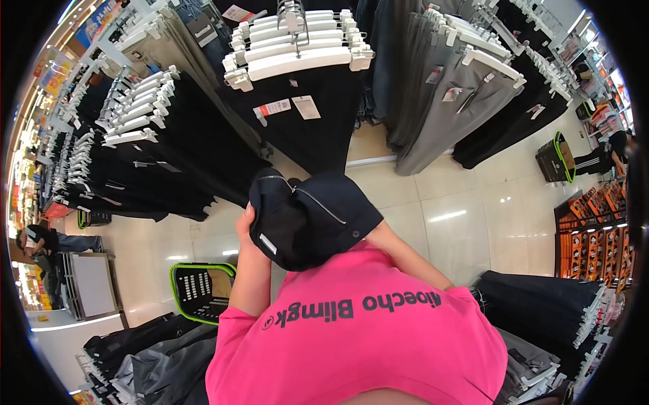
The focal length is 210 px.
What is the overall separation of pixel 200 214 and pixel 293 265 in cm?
150.0

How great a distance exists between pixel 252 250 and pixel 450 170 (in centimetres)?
161.5

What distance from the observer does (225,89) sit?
1.235ft

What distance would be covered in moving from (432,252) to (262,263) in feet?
4.639

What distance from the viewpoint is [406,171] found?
4.215 ft

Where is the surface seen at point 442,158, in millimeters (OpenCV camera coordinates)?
(930, -325, 1450)

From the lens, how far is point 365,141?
152.7 cm

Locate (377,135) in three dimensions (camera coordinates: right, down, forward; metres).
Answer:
(0.383, -0.469, 1.462)

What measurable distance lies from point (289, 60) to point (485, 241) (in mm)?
1918

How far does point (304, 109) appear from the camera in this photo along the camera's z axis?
1.702 feet

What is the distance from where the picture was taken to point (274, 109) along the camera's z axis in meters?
0.476

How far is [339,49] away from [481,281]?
1837 mm

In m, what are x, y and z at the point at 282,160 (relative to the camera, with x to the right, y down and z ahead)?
(-0.339, -0.303, 1.594)

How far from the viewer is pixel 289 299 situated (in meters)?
0.260

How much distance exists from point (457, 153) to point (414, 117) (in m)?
0.889

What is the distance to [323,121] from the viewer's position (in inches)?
22.74

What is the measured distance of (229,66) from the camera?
0.323 m

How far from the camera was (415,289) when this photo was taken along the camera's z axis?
0.248m
